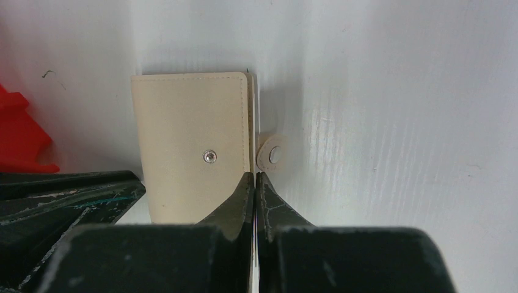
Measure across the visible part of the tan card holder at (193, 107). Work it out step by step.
Actual size ~ 7.3 cm
Edge pixels: (140, 149), (252, 146)
Apparent size = sqrt((252 - 140)**2 + (149 - 146)**2) = 112 px
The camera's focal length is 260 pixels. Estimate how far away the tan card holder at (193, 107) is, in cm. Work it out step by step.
Distance from the camera = focal length * actual size / apparent size = 260 * 7.3 / 112 = 16.9 cm
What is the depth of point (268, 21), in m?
0.157
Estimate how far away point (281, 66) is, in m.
0.164
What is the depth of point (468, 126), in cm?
16.2
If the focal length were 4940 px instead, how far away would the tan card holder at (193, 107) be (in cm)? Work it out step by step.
Distance from the camera = focal length * actual size / apparent size = 4940 * 7.3 / 112 = 322.0 cm
